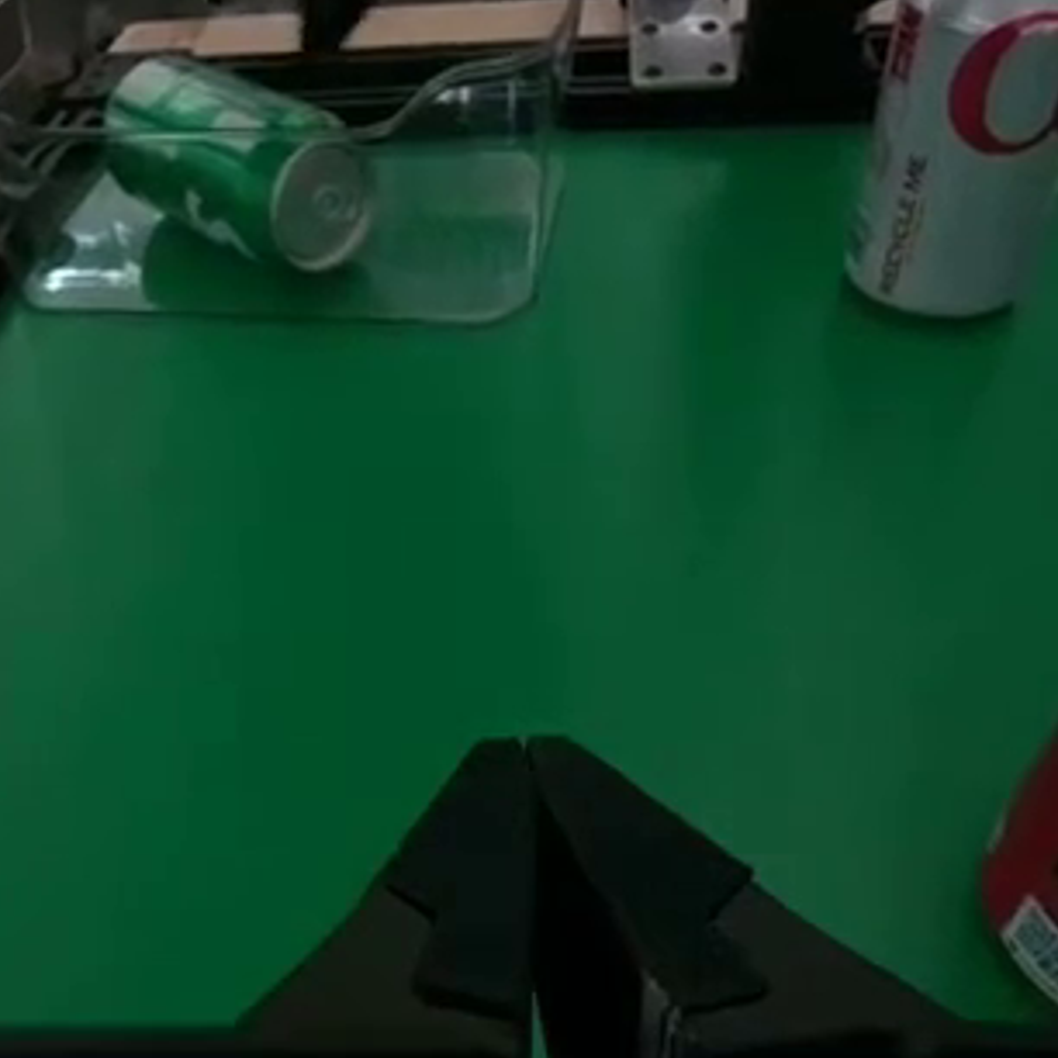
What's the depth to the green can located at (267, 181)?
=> About 45 centimeters.
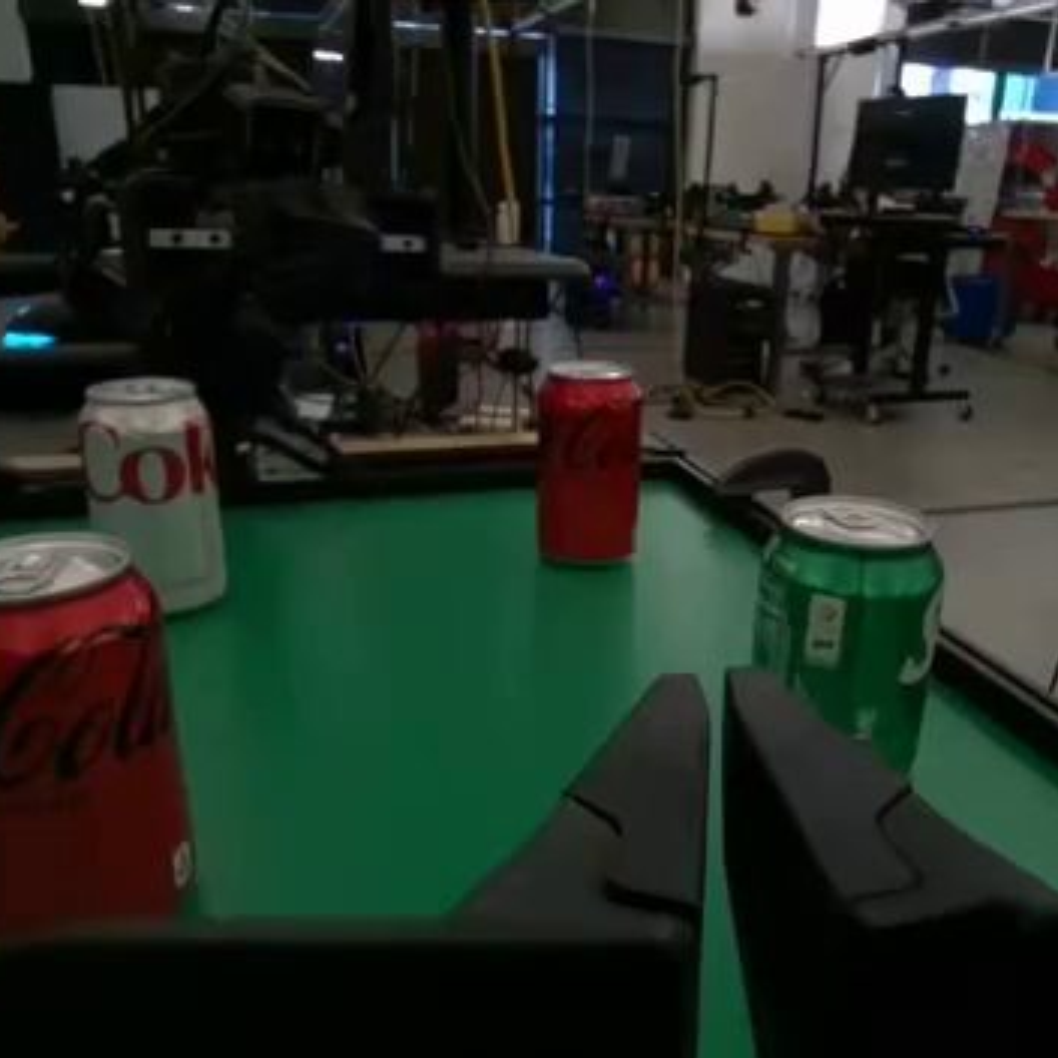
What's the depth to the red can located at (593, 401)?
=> About 58 centimeters.
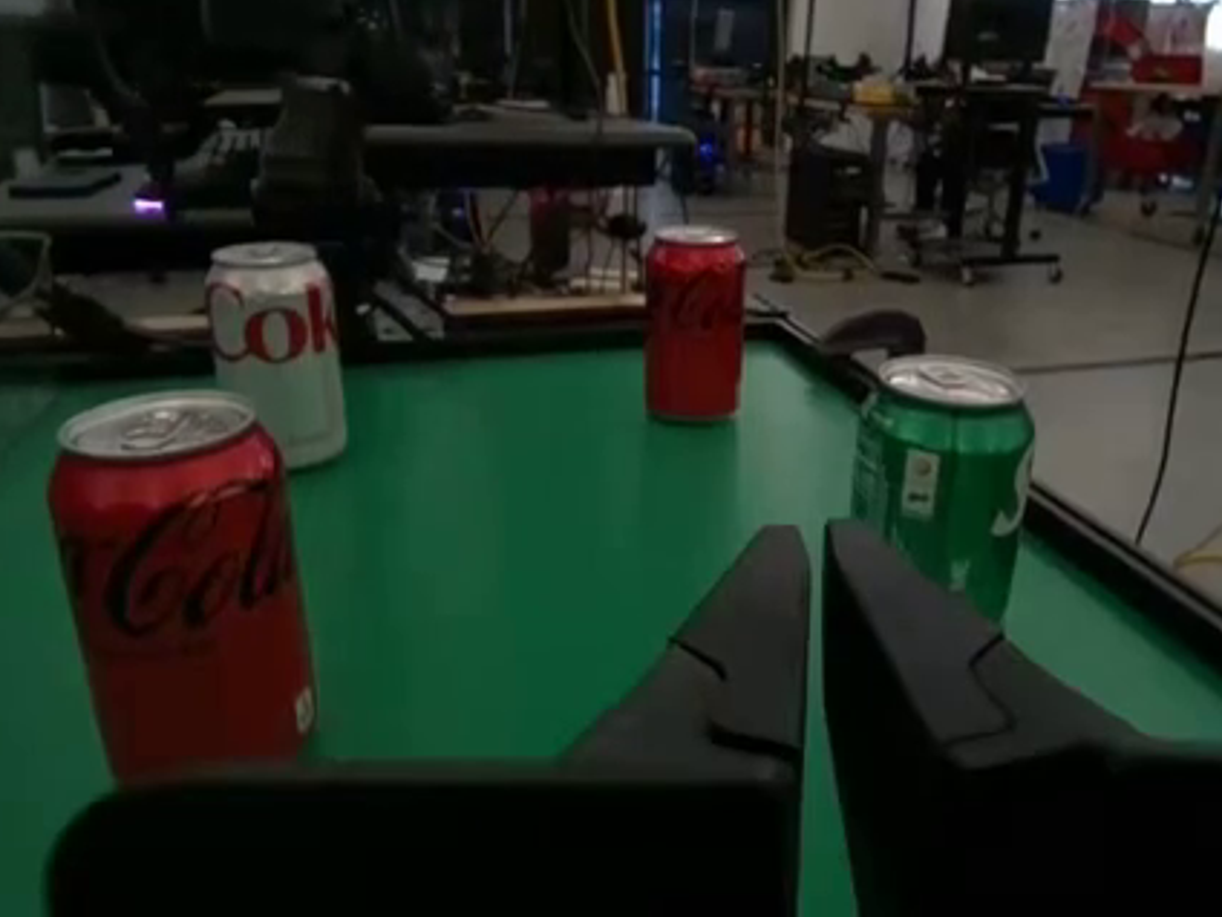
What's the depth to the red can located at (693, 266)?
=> About 58 centimeters.
